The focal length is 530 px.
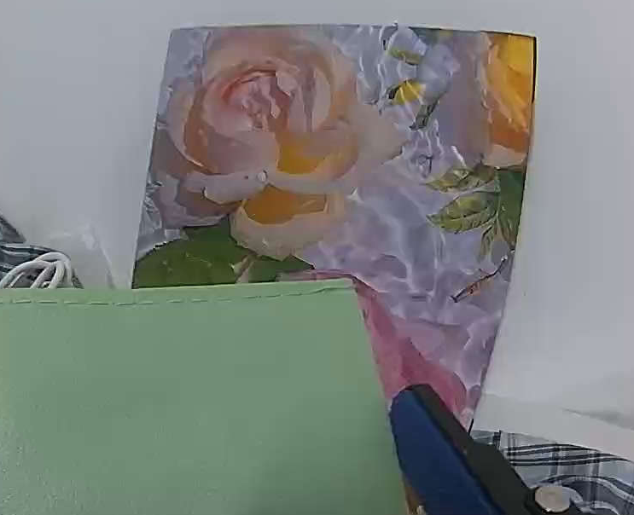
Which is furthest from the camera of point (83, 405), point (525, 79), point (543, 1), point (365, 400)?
point (543, 1)

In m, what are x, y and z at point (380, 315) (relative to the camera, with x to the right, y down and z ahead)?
(0.044, 0.039, 0.357)

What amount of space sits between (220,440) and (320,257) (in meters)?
0.272

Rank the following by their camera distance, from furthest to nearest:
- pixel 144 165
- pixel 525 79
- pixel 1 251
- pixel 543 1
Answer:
pixel 144 165 → pixel 1 251 → pixel 543 1 → pixel 525 79

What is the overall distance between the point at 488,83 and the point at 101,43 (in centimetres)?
37.6

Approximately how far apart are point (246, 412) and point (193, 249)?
31.5cm

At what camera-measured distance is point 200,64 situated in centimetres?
40.3

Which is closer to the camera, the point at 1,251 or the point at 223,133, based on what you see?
the point at 223,133

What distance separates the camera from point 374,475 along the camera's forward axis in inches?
4.32

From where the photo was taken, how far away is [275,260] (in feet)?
1.261

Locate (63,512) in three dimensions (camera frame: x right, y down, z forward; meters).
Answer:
(-0.046, 0.051, 0.084)

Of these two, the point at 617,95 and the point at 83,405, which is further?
the point at 617,95

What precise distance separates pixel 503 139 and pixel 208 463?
0.291m

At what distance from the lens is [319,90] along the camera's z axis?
1.205 ft

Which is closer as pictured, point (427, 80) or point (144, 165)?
point (427, 80)

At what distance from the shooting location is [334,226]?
36.8cm

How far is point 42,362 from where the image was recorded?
0.319 ft

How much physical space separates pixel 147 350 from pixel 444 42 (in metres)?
0.308

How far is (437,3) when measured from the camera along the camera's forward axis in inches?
14.59

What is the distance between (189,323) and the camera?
0.114 m

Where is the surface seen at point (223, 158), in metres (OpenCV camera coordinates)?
(-0.072, -0.077, 0.397)

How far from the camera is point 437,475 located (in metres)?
0.096

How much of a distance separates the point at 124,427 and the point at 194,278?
1.048ft
